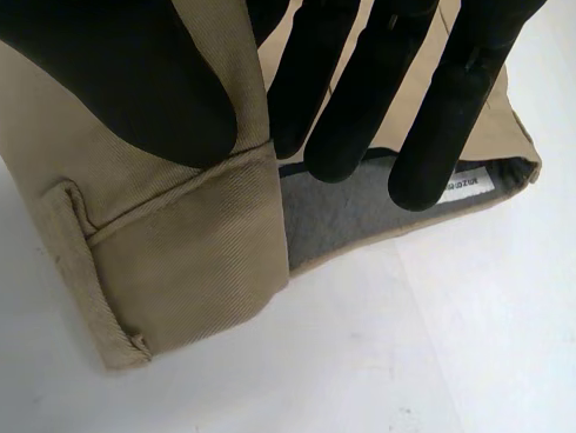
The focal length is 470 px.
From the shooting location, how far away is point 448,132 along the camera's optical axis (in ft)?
0.39

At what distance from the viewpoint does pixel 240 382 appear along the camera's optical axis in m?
0.18

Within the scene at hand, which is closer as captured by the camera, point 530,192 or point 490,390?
point 490,390

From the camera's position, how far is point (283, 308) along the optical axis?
19.9cm

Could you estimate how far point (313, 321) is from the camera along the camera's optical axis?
206 mm

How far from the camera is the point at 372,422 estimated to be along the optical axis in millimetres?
208

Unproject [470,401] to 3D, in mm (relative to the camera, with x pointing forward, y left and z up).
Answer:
(249, -96, -97)

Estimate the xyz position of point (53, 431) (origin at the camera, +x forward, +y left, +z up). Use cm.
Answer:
(13.8, 7.0, -6.4)

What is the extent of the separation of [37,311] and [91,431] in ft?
0.14

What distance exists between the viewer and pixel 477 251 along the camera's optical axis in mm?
292

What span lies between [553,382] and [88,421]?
0.28 metres

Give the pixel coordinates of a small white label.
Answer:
[468,186]

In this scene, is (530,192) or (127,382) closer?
(127,382)

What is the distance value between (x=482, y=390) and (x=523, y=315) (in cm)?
7.0

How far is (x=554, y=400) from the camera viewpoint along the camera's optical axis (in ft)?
0.97

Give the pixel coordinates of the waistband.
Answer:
(194, 258)

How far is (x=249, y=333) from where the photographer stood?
0.19 m

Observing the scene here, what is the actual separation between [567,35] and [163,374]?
59.6 centimetres
